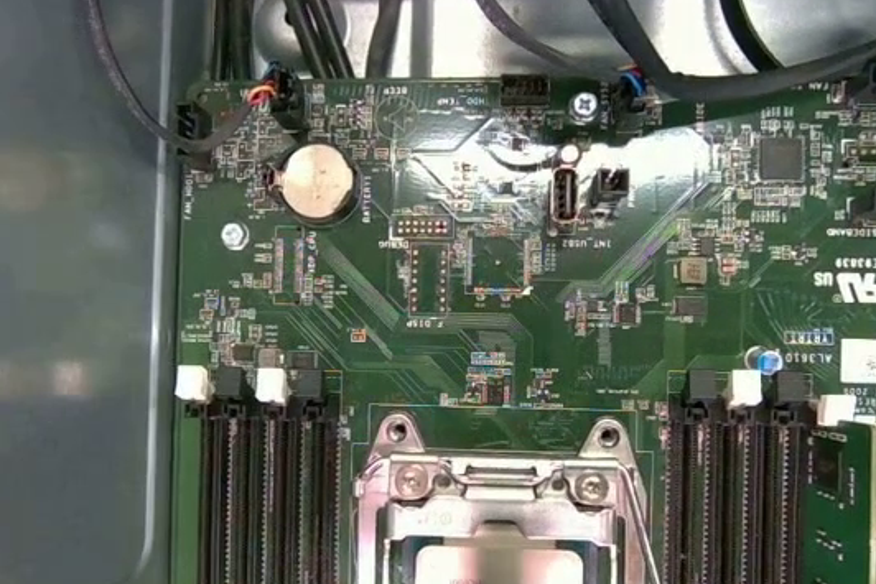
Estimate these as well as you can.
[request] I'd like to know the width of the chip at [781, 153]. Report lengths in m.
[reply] 0.011m
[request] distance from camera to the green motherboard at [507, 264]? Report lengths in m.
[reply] 0.174m
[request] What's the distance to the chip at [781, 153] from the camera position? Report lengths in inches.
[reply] 6.7in
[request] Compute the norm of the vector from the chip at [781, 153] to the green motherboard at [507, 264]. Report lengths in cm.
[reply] 7.7cm
